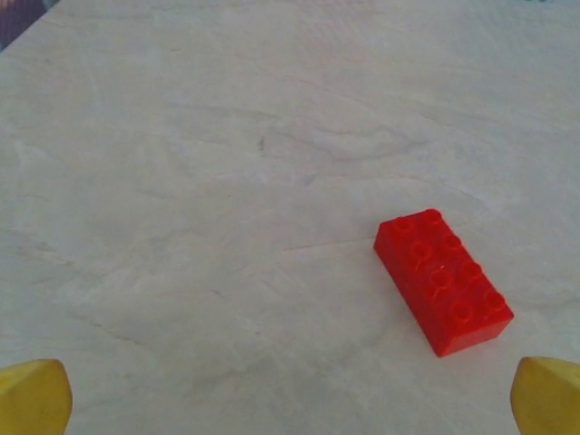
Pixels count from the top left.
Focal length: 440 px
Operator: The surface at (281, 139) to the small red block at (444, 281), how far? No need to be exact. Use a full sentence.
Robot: The Euclidean distance from the surface at (281, 139) to the small red block at (444, 281) measures 14cm.
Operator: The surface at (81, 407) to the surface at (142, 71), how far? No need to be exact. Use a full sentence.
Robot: The Euclidean distance from the surface at (81, 407) to the surface at (142, 71) measures 25cm.
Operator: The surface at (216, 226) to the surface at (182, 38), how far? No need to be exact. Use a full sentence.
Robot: The Euclidean distance from the surface at (216, 226) to the surface at (182, 38) measures 21cm.
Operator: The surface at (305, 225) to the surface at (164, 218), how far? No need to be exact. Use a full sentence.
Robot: The Euclidean distance from the surface at (305, 225) to the surface at (164, 218) measures 8cm.
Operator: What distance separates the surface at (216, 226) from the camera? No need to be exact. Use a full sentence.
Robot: The image puts the surface at (216, 226) at a depth of 23cm.
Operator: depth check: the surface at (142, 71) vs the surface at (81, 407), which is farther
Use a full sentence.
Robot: Measured from the camera, the farther of the surface at (142, 71) and the surface at (81, 407) is the surface at (142, 71).
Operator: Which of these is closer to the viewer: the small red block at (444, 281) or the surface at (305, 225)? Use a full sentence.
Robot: Of the small red block at (444, 281) and the surface at (305, 225), nearest the camera position is the small red block at (444, 281).
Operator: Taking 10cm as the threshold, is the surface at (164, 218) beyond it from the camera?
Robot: yes
